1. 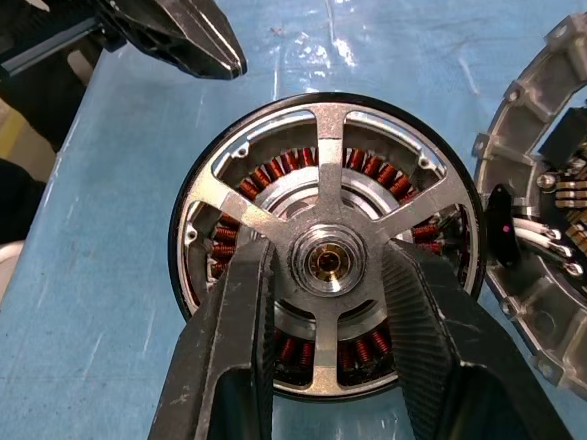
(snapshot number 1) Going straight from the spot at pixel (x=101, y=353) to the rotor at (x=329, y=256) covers 12.3 cm.
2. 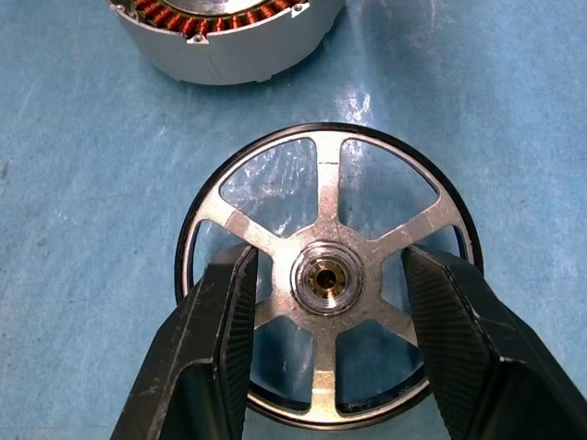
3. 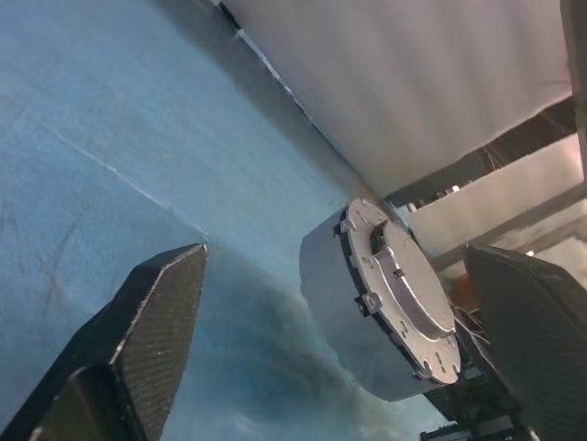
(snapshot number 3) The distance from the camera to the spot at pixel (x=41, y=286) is 12.7 cm.
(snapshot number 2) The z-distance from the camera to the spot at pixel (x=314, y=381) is 9.5 cm.
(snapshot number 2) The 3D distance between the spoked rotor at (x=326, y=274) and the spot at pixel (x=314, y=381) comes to 2.9 cm.
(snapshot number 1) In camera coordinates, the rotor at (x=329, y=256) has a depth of 9.5 cm.
